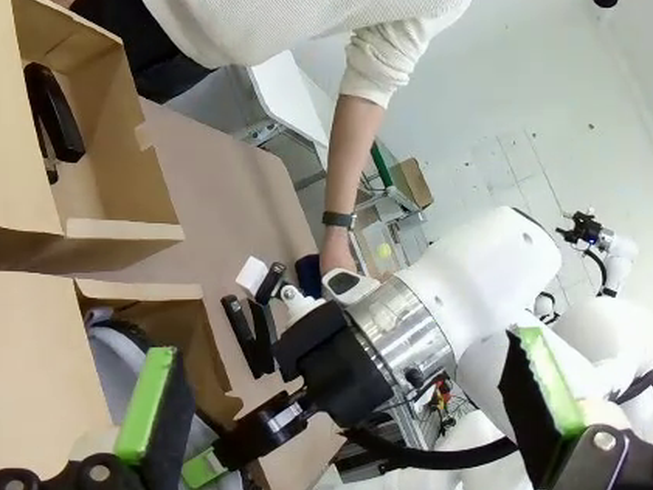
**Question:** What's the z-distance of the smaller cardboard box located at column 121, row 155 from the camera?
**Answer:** 1.9 ft

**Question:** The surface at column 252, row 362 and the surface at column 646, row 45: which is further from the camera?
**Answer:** the surface at column 646, row 45

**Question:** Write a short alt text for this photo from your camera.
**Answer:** A person in a cream sweater reaches over a table with open cardboard boxes and black items, next to a white robot arm.

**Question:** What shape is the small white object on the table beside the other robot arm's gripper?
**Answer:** It looks like a small cube or block.

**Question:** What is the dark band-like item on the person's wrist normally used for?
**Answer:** It looks like a watch, which is normally used for telling the time.

